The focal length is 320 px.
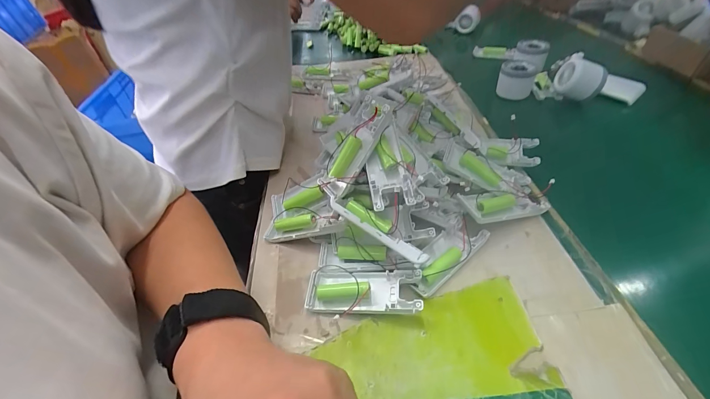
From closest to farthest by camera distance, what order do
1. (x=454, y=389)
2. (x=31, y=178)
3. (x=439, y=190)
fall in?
1. (x=31, y=178)
2. (x=454, y=389)
3. (x=439, y=190)

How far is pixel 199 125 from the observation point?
0.383 m

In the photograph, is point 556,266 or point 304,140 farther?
point 304,140

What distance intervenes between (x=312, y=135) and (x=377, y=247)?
28.2 centimetres

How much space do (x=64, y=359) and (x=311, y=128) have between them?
44.9cm

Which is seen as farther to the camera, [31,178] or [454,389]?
[454,389]

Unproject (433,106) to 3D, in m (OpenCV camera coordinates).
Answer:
(0.104, -0.123, 0.419)

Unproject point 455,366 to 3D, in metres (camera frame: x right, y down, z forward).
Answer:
(0.080, 0.133, 0.251)

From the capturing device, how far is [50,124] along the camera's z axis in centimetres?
15.7

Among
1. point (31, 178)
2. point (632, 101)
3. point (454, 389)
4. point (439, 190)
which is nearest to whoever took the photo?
point (31, 178)

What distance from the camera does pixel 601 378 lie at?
9.31 inches

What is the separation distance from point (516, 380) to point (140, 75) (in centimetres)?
46.4

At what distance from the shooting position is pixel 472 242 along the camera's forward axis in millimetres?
326

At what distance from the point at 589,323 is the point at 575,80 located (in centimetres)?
43.4

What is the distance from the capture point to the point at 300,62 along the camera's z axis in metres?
0.788

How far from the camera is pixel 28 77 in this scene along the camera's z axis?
150mm

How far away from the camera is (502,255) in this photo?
0.322m

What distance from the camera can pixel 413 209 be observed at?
329 mm

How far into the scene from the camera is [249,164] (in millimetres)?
421

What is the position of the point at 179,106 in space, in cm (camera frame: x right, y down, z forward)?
(-20.3, -10.7, 36.7)

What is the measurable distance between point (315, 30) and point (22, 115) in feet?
3.164

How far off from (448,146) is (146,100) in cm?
35.7
